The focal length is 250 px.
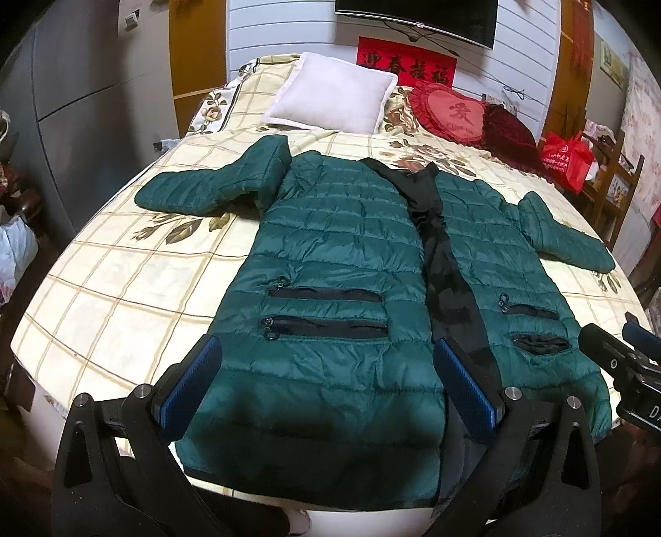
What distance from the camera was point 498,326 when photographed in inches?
8.72

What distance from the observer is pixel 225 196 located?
341 millimetres

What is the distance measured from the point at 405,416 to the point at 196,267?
293mm

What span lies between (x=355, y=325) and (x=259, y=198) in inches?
8.32

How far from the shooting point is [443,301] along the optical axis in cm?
24.7

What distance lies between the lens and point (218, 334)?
21.4cm

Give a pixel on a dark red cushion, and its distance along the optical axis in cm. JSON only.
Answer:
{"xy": [508, 128], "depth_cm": 92.8}

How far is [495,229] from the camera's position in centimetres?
35.8

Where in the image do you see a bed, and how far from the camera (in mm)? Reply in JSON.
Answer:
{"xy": [123, 289], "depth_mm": 267}

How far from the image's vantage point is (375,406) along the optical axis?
171mm

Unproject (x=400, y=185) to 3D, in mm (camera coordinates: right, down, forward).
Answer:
(131, -150, 419)

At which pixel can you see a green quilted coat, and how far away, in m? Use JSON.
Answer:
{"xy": [339, 256], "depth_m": 0.287}

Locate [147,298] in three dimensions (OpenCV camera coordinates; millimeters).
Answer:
(-225, 36, 261)

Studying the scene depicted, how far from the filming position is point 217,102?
2.549 ft

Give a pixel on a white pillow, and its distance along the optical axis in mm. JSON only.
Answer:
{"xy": [330, 95], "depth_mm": 727}

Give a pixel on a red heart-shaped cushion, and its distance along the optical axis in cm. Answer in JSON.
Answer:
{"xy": [450, 111], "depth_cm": 92.1}

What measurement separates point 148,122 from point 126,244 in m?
1.379

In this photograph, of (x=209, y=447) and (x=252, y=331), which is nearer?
(x=209, y=447)

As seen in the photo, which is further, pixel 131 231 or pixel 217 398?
pixel 131 231

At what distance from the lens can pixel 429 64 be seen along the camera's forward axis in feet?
2.822

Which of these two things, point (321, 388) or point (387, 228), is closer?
point (321, 388)

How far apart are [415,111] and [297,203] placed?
3.298ft
